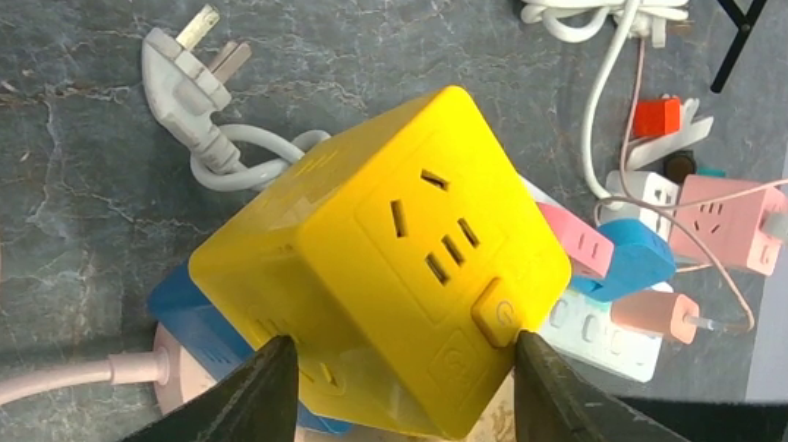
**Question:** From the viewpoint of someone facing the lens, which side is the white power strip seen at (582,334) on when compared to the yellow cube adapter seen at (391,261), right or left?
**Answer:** left

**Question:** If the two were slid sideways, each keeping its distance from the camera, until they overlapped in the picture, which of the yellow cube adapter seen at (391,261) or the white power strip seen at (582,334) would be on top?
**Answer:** the yellow cube adapter

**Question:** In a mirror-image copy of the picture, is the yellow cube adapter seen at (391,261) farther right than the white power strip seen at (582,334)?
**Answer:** yes

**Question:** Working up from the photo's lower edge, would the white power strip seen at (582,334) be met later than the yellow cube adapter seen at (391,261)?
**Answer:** no

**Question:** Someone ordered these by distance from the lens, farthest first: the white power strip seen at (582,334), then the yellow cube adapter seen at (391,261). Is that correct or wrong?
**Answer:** correct

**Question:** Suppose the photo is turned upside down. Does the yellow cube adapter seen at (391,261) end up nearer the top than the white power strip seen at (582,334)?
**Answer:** no

